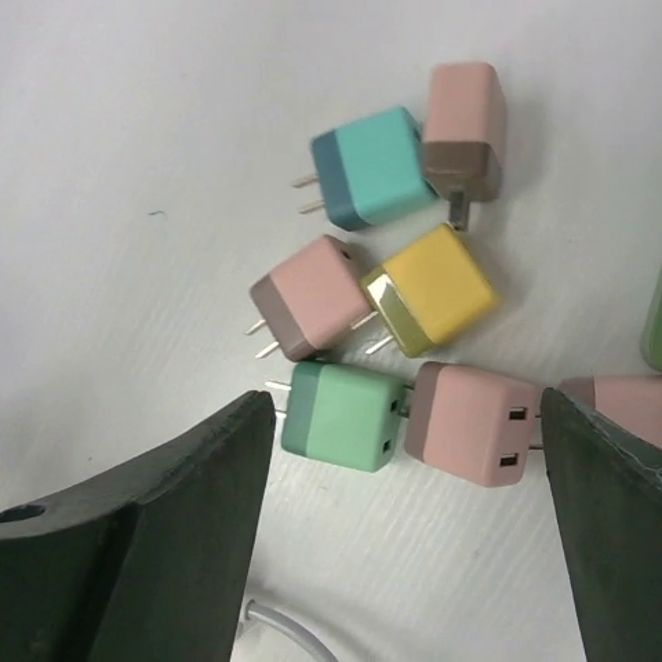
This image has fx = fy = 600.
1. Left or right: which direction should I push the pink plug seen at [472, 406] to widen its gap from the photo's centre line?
Right.
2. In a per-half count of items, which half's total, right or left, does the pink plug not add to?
Left.
